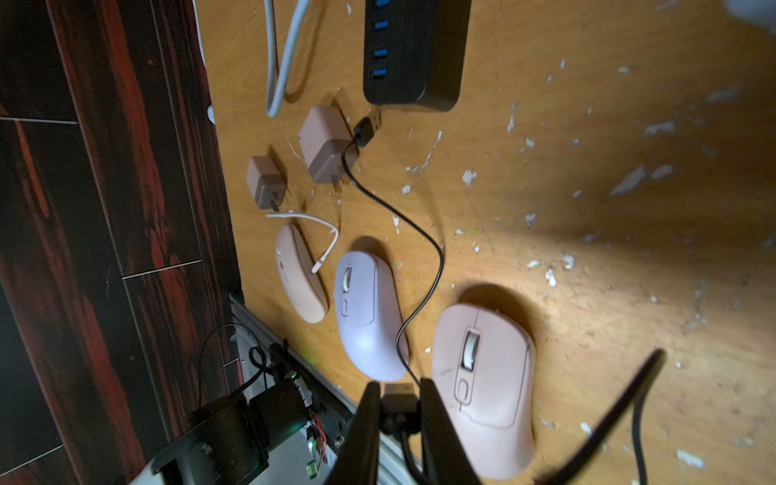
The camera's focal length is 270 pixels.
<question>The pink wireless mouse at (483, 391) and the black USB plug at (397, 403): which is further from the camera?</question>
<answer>pink wireless mouse</answer>
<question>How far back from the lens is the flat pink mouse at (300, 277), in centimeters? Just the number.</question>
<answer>29.0</answer>
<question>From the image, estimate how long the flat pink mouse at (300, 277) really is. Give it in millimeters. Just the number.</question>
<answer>106</answer>
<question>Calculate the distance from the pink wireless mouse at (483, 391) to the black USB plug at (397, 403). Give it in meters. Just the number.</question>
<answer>0.077</answer>
